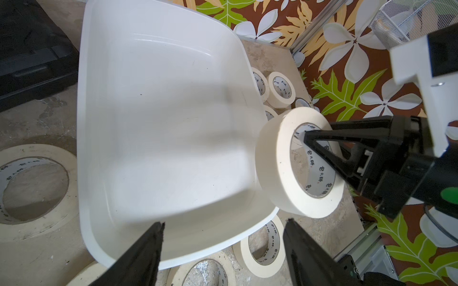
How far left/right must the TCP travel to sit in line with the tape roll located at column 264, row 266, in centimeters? 7.3 centimeters right
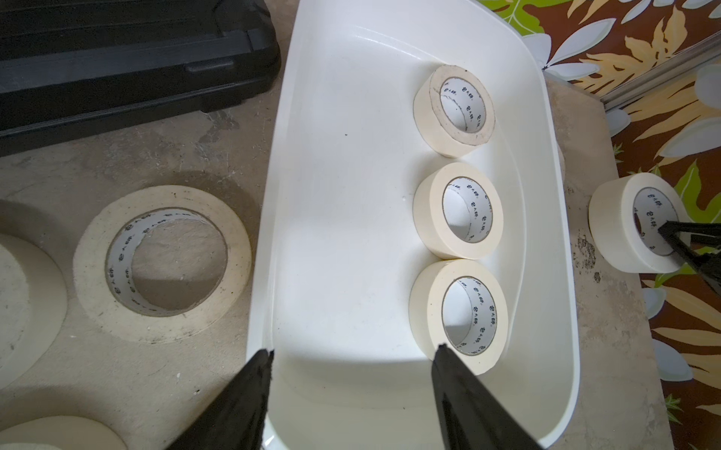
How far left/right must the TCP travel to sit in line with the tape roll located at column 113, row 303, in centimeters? 17.5 centimeters left
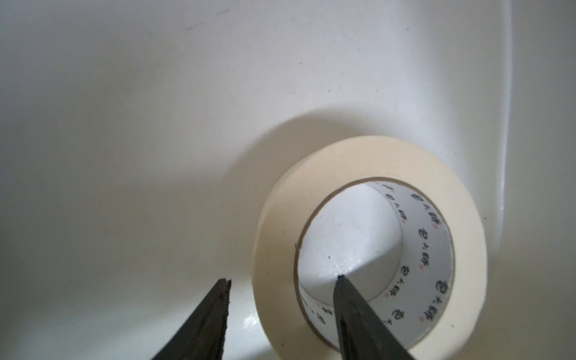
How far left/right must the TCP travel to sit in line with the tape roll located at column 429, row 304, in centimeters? 7.4 centimeters right
